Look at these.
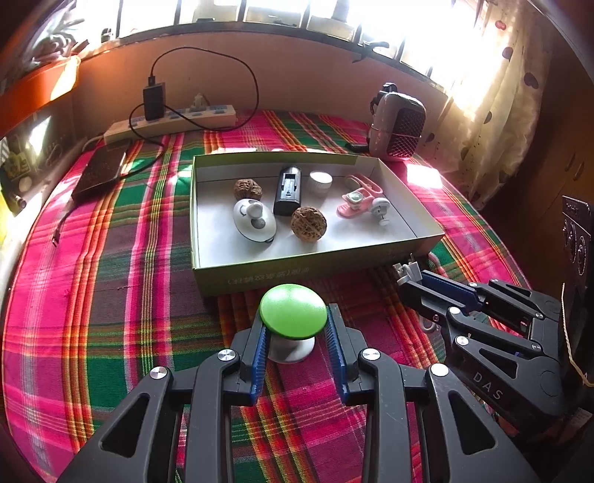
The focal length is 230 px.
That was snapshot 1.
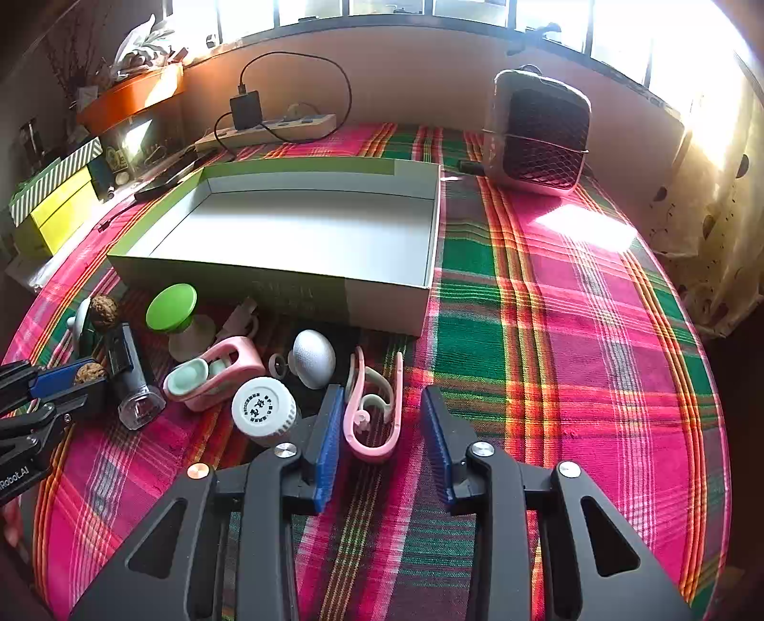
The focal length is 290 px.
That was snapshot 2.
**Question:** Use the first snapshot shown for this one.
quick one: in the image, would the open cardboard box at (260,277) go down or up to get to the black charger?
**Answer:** up

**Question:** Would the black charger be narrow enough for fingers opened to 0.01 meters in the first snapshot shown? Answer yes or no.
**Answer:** no

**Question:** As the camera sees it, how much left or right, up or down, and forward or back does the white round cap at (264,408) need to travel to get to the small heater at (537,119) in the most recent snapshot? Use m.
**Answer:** right 0.194 meters, up 0.224 meters and forward 0.093 meters

